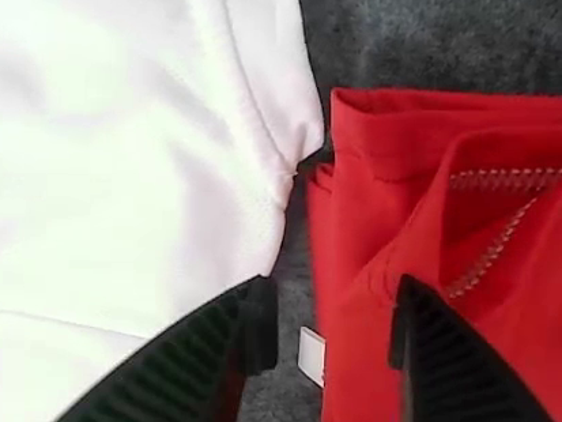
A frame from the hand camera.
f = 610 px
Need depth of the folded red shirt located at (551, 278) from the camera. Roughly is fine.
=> 161 mm
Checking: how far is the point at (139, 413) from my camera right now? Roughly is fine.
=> 91 mm
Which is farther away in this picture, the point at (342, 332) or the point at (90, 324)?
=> the point at (90, 324)
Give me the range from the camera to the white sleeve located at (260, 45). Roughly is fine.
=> 172 mm
